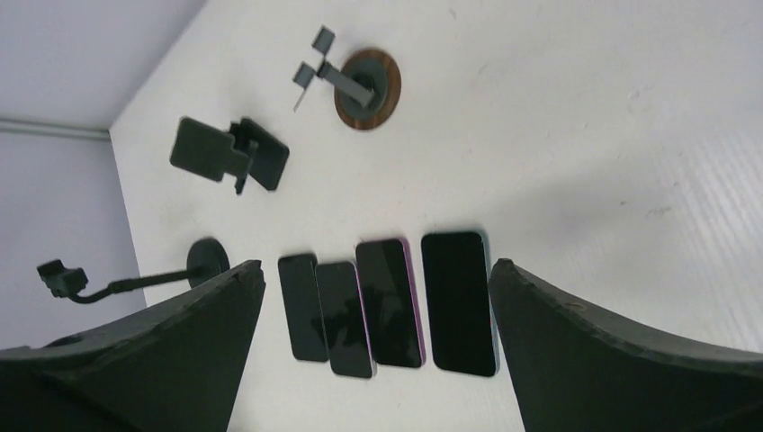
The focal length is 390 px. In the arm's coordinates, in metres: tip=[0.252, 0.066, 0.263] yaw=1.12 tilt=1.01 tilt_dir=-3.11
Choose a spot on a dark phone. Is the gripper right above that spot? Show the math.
Dark phone: pixel (343, 317)
Spot straight below the gripper: (542, 231)
Gap right in the image ≈ -0.240 m
Gap up in the image ≈ -0.117 m
Image right, in the arm's axes = (cos(yaw), sin(yaw)) = (cos(1.12), sin(1.12)) = (0.436, 0.900)
Image up, in the arm's axes = (-sin(yaw), cos(yaw)) = (-0.900, 0.436)
Move = gap right × image right + gap up × image up = -0.240 × (0.436, 0.900) + (-0.117) × (-0.900, 0.436) = (0.001, -0.267) m
Target = tip + move = (0.252, 0.066) + (0.001, -0.267) = (0.253, -0.201) m
Length of the move = √(0.001² + (-0.267)²) = 0.267 m
Lined up (within 0.02 m)? 0.267 ≥ 0.02, so no
